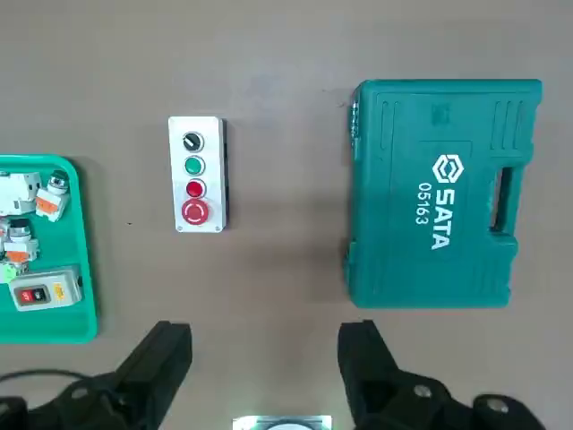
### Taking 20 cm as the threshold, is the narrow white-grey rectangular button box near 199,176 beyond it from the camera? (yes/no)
yes

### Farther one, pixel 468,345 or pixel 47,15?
pixel 468,345

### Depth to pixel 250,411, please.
roughly 68.4 cm

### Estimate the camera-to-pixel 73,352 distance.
roughly 65.5 cm

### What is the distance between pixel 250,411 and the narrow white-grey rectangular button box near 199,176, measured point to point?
roughly 48.5 cm

